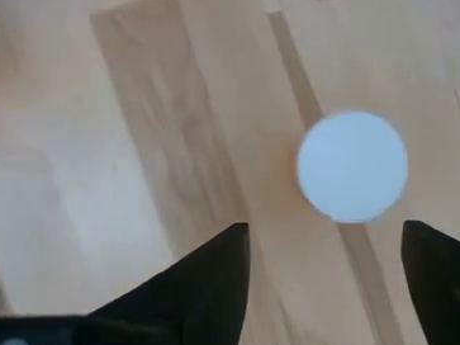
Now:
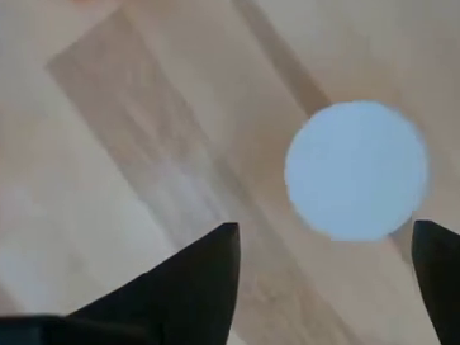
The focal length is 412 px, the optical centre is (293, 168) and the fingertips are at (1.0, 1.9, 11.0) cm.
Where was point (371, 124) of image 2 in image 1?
[373, 134]
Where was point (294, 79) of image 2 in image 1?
[300, 93]
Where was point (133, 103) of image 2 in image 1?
[159, 73]
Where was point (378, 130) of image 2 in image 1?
[378, 138]
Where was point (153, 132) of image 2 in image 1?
[169, 102]
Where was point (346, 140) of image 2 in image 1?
[353, 139]
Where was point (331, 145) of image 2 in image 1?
[341, 140]
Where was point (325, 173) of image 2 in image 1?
[331, 160]
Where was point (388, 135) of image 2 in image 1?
[384, 145]
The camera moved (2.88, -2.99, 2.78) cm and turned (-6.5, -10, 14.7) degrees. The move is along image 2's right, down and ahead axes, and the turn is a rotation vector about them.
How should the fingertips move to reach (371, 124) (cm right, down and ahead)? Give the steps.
Same point in image 1: (373, 134)
Lens distortion: small
Without the rotation = (373, 134) rotated by (6.5, 10, -14.7) degrees = (434, 53)
Shift in y = 53 − 124 = -71 px
Pixels from centre = 53 − 168 = -115 px
Depth = (focal length × move down − pixels from centre × move ahead) / shift = (412 × (-2.99) − (-115) × 2.78) / (-71) = (-1231.88 − (-319.7)) / (-71) = -912.18 / (-71) = 12.8 cm
Right of the camera = (x − centre x) × depth / focal length = (371 − 293) × 12.8 / 412 = 2.4 cm
Down from the camera = (y − centre y) × depth / focal length = (124 − 168) × 12.8 / 412 = -1.4 cm
Offset = (right, down, depth) − fingertips = (2.4, -1.4, 12.8) − (1.0, 1.9, 11.0) = (1.4, -3.3, 1.8) cm
Between the fingers? no
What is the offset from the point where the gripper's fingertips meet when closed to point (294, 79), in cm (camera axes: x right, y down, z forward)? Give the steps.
Same point in image 1: (300, 93)
Lens distortion: small
Without the rotation = (300, 93) rotated by (6.5, 10, -14.7) degrees = (347, 34)
Shift in x = 347 − 294 = 53 px
Pixels from centre = 347 − 293 = 54 px
Depth = (focal length × move right − pixels from centre × move ahead) / shift = (412 × 2.88 − 54 × 2.78) / 53 = (1186.56 − 150.12) / 53 = 1036.44 / 53 = 19.6 cm
Right of the camera = (x − centre x) × depth / focal length = (294 − 293) × 19.6 / 412 = 0.0 cm
Down from the camera = (y − centre y) × depth / focal length = (79 − 168) × 19.6 / 412 = -4.2 cm
Offset = (right, down, depth) − fingertips = (0.0, -4.2, 19.6) − (1.0, 1.9, 11.0) = (-1.0, -6.1, 8.6) cm
Between the fingers? no
